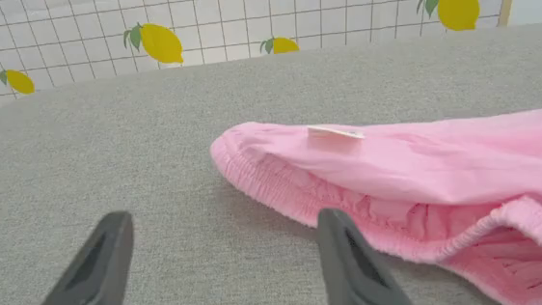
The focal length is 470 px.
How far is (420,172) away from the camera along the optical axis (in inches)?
9.05

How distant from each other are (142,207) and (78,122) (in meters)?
0.16

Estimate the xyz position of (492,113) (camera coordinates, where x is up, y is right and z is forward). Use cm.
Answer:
(2.6, 14.9, 34.5)

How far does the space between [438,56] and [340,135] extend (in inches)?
9.77

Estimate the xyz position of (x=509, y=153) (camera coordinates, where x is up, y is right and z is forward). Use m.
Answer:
(-0.001, 0.114, 0.243)

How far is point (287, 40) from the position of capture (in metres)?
1.00

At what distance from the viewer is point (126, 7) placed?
943 mm

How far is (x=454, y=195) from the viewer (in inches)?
8.69

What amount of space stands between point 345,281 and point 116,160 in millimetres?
286

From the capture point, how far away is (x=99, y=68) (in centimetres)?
100.3

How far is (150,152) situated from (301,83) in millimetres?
147

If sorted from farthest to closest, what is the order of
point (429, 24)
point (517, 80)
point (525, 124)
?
point (429, 24) > point (517, 80) > point (525, 124)

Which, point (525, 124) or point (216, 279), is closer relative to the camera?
point (216, 279)

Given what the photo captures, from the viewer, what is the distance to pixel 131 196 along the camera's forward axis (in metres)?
0.31

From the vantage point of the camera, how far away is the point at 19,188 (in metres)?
0.33

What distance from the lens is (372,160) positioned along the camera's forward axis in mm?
231

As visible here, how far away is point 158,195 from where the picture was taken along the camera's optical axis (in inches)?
11.97

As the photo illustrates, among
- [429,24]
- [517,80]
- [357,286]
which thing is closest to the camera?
[357,286]

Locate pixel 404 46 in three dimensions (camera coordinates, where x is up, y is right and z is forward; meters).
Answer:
(0.099, 0.123, 0.474)

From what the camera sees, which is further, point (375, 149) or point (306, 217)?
point (306, 217)

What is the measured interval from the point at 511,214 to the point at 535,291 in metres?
0.04

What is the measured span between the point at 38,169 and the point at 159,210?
13.1 centimetres
